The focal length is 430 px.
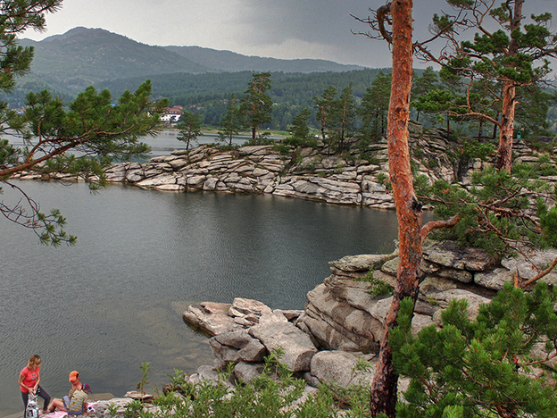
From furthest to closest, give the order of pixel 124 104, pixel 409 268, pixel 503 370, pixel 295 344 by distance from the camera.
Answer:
pixel 295 344, pixel 124 104, pixel 409 268, pixel 503 370

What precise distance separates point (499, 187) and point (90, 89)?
253 inches

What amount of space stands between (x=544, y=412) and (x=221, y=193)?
38436 mm

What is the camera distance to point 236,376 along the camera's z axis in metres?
11.2

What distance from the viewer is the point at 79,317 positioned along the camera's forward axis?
45.7 feet

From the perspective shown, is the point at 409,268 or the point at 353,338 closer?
the point at 409,268

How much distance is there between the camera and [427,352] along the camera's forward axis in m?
3.71

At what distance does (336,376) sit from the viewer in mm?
9935

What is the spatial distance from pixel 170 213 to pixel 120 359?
1861 centimetres

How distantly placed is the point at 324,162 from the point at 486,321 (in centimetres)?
4179

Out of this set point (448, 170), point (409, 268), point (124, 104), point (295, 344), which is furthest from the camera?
point (448, 170)

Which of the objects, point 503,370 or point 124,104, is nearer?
point 503,370

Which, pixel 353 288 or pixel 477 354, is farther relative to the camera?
pixel 353 288

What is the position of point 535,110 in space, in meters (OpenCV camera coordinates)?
(22.11, -8.58, 37.67)

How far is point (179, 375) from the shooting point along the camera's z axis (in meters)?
5.78

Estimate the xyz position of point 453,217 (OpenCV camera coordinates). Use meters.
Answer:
(2.20, 0.10, 5.51)

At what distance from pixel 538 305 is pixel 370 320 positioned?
7.54m

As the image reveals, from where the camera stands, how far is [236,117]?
53.9 metres

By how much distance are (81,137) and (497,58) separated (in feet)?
41.2

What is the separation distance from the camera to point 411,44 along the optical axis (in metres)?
5.43

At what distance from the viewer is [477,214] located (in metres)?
5.49

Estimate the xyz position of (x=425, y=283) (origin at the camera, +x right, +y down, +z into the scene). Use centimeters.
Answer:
(379, 192, 1137)

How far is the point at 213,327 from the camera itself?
539 inches
